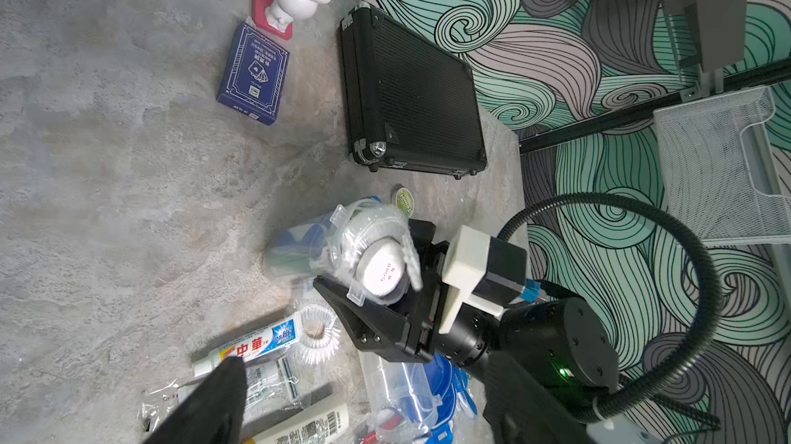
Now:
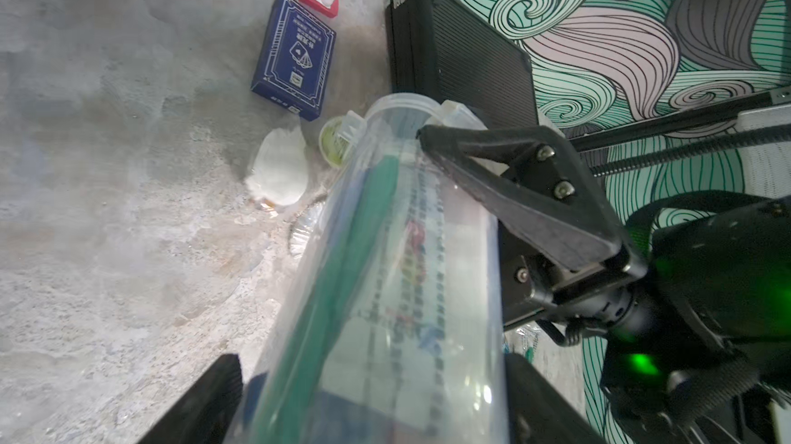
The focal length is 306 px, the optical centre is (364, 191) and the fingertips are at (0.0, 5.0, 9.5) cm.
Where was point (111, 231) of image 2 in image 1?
[103, 211]
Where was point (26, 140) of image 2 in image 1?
[37, 142]
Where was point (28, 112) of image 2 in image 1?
[38, 121]
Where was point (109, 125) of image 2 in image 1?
[100, 130]
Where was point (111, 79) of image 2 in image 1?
[102, 95]
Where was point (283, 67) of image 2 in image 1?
[243, 82]
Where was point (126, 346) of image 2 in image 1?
[116, 300]
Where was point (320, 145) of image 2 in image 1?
[278, 144]
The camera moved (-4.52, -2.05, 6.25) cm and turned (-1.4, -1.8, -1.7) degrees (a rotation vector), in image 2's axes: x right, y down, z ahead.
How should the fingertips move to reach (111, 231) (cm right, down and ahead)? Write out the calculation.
Same point in image 1: (103, 211)
Lens distortion: small
With the camera's turn undone = (103, 211) rotated by (1.4, 1.8, 1.7) degrees = (119, 196)
Parallax in y = 196 - 231 = -35 px
Pixels from centre = 196 - 191 = 5 px
Depth = (focal length * move down - pixels from centre * move ahead) / parallax = (306 * (-2.05) - 5 * 6.25) / (-35) = (-627.3 - 31.25) / (-35) = -658.55 / (-35) = 18.8 cm
Right of the camera ~ -15.5 cm
Down from the camera ~ 2.3 cm
Offset = (right, down, depth) - fingertips = (-15.5, 2.3, 18.8) - (0.0, 5.0, 9.5) = (-15.5, -2.7, 9.3) cm
If I closed now, would that point be between the fingertips? no
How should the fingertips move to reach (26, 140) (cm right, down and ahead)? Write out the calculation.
Same point in image 1: (37, 142)
Lens distortion: small
With the camera's turn undone = (37, 142) rotated by (1.4, 1.8, 1.7) degrees = (57, 127)
Parallax in x = 57 - 26 = 31 px
Pixels from centre = 57 - 364 = -307 px
Depth = (focal length * move right - pixels from centre * move ahead) / parallax = (306 * (-4.52) - (-307) * 6.25) / 31 = (-1383.12 - (-1918.75)) / 31 = 535.63 / 31 = 17.3 cm
Right of the camera ~ -19.1 cm
Down from the camera ~ -2.7 cm
Offset = (right, down, depth) - fingertips = (-19.1, -2.7, 17.3) - (0.0, 5.0, 9.5) = (-19.1, -7.7, 7.8) cm
If I closed now, would that point be between the fingertips? no
